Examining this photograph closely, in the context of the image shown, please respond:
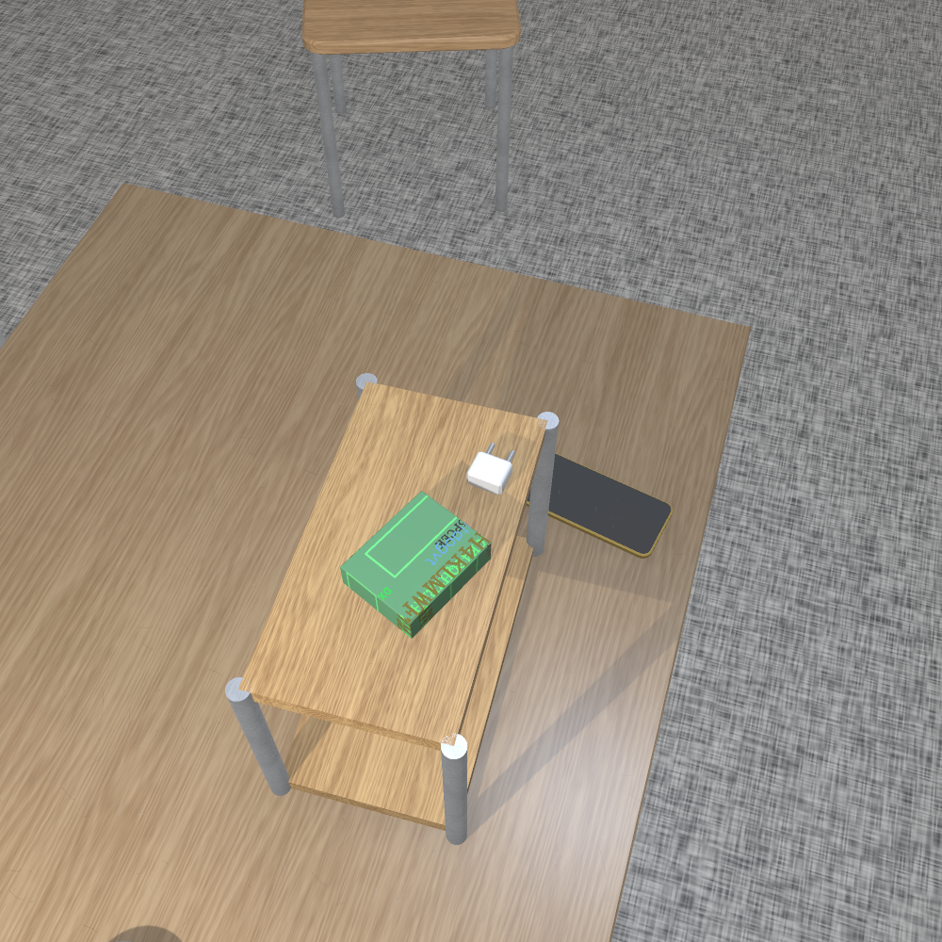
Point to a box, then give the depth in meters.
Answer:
(415, 563), 0.846 meters

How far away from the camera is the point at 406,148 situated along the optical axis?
2.644 m

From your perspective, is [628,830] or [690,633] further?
[690,633]

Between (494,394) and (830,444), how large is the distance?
3.659ft

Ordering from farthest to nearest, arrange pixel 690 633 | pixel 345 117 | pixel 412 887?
pixel 345 117
pixel 690 633
pixel 412 887

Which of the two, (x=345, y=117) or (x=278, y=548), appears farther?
(x=345, y=117)

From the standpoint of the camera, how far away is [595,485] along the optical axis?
1.184m

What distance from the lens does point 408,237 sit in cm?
246.8

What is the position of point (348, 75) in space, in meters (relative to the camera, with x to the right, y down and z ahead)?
(-0.321, -1.032, 2.806)

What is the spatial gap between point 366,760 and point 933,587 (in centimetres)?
134.8

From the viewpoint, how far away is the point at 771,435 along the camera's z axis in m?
2.153

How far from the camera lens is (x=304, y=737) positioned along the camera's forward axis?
3.319ft

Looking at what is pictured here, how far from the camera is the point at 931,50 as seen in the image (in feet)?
9.430

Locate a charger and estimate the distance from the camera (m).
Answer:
(490, 471), 0.907 m

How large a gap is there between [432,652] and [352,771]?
0.225 meters

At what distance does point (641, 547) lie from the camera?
3.739ft

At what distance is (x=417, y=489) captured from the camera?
0.918m

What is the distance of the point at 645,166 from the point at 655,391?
1502 millimetres

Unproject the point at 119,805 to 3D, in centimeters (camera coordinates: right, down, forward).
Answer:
(-32.5, 30.9, 99.3)
